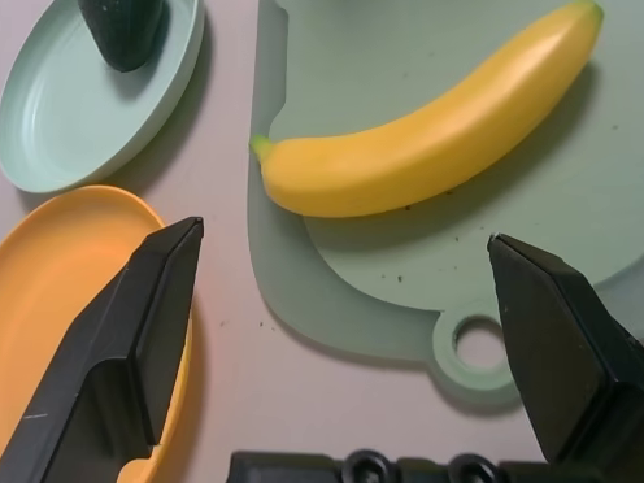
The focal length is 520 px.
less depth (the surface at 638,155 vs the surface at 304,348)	The surface at 638,155.
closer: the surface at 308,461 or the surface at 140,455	The surface at 308,461.
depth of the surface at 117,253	28.2 cm.
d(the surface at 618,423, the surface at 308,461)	5.2 cm.
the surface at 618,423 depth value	8.2 cm.
